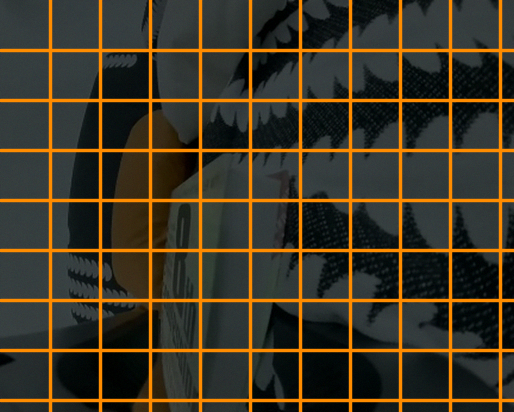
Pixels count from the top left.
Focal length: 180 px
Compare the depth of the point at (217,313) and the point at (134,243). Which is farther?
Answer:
the point at (134,243)
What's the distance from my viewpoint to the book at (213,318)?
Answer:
approx. 6.8 cm
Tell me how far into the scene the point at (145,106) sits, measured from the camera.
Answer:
approx. 33.9 cm
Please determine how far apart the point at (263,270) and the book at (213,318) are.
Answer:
approx. 3.1 cm
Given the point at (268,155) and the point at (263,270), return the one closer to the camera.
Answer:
the point at (263,270)
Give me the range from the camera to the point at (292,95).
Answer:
approx. 11.0 cm
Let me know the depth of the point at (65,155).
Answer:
approx. 30.8 cm
